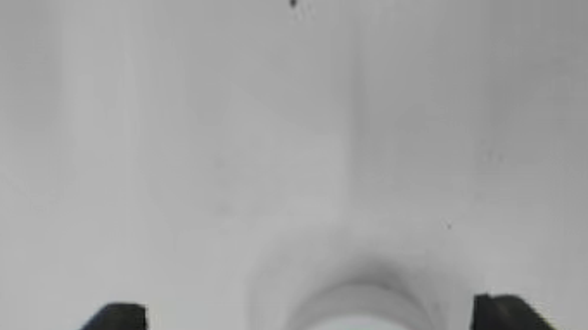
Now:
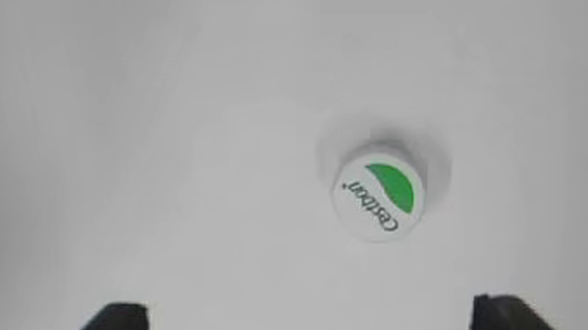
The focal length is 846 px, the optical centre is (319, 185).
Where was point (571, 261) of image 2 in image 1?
out of view
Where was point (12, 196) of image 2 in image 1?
out of view
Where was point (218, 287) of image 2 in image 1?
out of view
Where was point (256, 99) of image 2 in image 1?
[127, 217]
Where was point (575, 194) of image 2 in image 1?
out of view
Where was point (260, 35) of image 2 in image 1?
[121, 104]
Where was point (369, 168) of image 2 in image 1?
out of view
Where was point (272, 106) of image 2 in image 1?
[157, 228]
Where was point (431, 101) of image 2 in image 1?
[446, 207]
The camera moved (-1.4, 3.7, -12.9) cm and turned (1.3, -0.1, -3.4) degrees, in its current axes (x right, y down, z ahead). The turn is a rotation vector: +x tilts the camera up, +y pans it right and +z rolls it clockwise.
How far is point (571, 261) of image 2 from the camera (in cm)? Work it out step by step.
In image 1: out of view, so can't triangulate
Estimated depth ≈ 28.9 cm
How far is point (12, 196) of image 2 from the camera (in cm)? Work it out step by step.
In image 1: out of view, so can't triangulate
Estimated depth ≈ 30.6 cm
